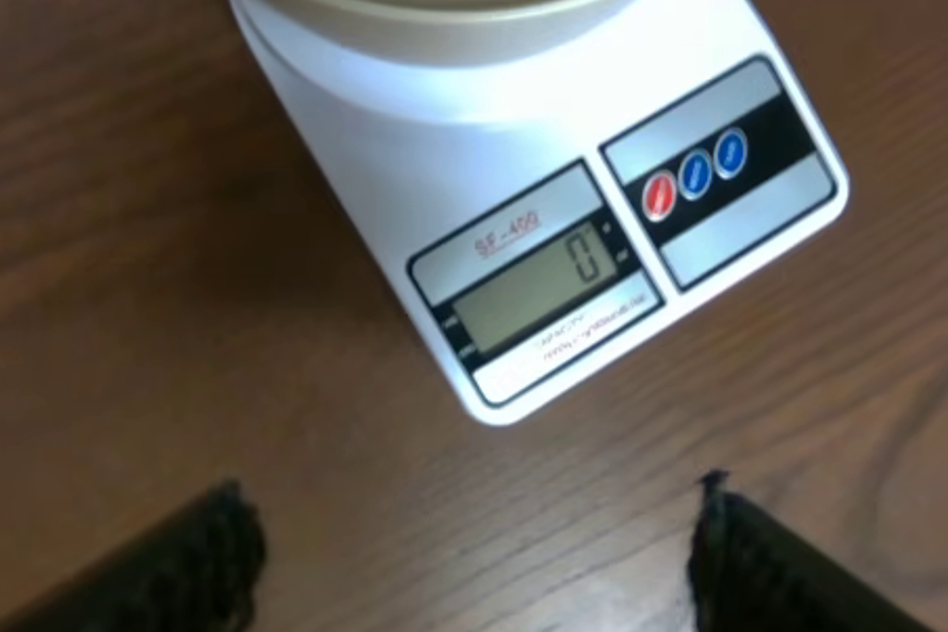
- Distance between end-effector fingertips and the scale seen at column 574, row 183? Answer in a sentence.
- The gap from the gripper tips to the scale seen at column 574, row 183 is around 14.3cm.
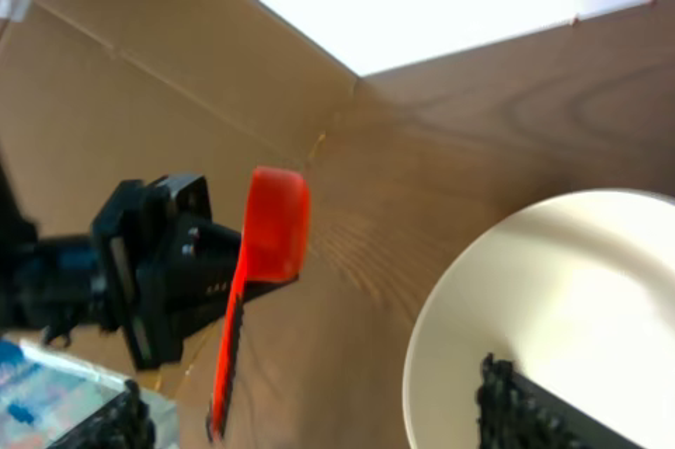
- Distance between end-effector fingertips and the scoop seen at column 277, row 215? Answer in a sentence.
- The gap from the gripper tips to the scoop seen at column 277, row 215 is around 14.0cm.
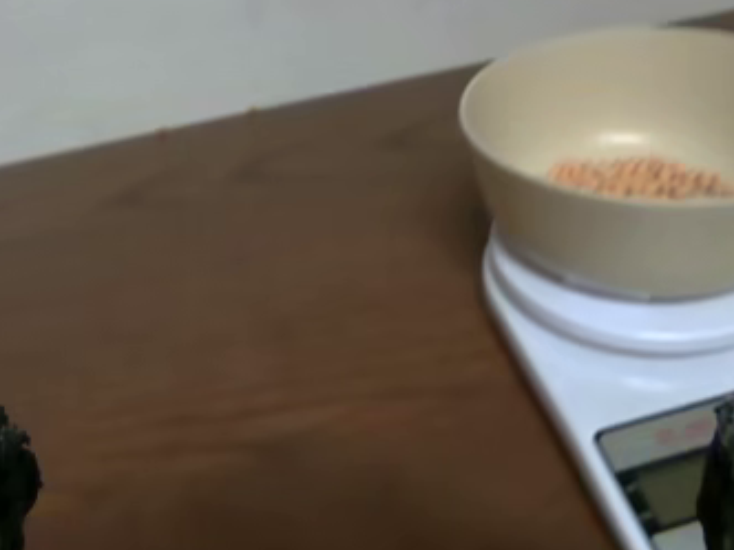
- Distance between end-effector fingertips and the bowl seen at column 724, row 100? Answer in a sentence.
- The gap from the gripper tips to the bowl seen at column 724, row 100 is around 33.0cm.
